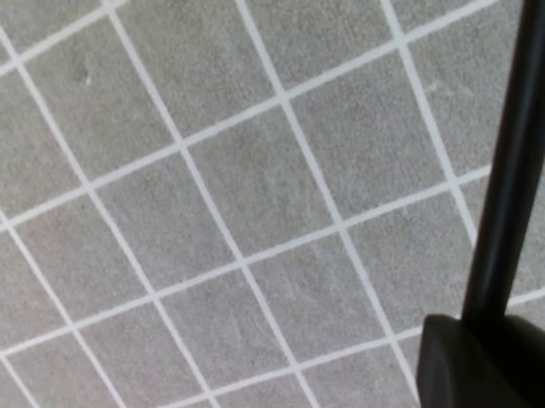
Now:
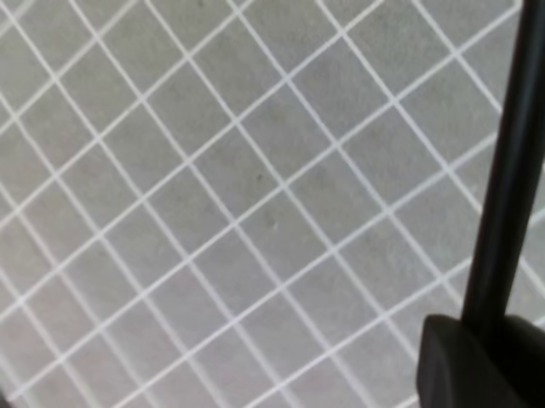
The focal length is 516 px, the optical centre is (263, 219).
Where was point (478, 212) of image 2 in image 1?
[428, 130]
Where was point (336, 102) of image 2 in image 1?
out of view
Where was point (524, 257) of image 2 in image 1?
[476, 218]
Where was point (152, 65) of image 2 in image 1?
out of view
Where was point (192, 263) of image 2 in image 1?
out of view
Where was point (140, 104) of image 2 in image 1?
out of view
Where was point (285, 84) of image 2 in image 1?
out of view
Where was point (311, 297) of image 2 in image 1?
[135, 211]
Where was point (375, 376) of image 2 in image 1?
[214, 338]
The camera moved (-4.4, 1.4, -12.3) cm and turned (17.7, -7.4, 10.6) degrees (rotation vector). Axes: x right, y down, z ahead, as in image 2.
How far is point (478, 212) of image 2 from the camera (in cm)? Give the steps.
Same point in image 1: (428, 130)
Lens distortion: small
Corrected for the turn = (428, 130) rotated by (-17.7, 7.4, -10.6) degrees = (497, 253)
Shift in y = 253 - 212 = 41 px
Pixels from centre = 253 - 219 = 34 px
Depth = (focal length * move down - pixels from centre * move ahead) / shift = (516 * 1.4 - 34 * (-12.3)) / 41 = (722.4 - (-418.2)) / 41 = 1140.6 / 41 = 27.8 cm
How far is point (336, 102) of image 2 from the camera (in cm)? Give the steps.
Same point in image 1: out of view, so can't triangulate
Depth ≈ 28.8 cm
